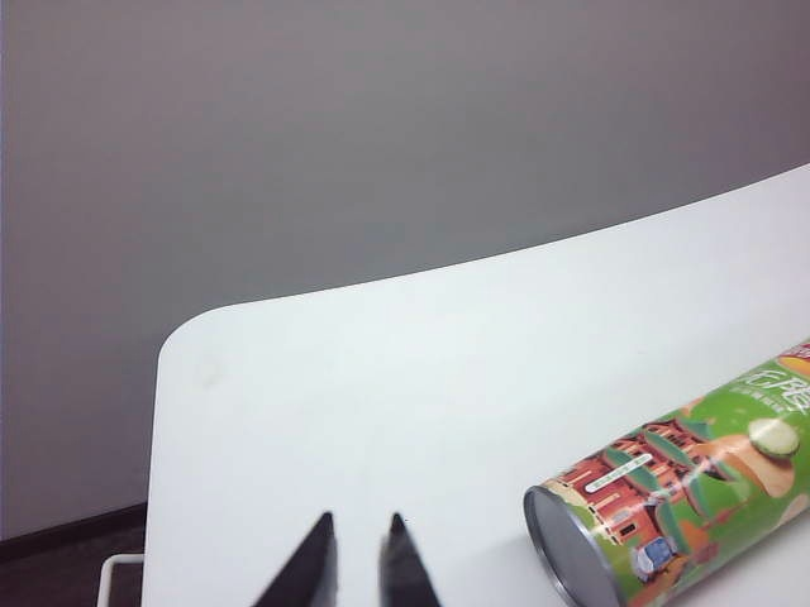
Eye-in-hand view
With 0.043 m more along my pointing direction, would I still be short of the container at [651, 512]?
Answer:
Yes
Tell me the sideways distance I'd have to cover to line up with the container. Tell me briefly.
Answer:
Something like 0.102 m right.
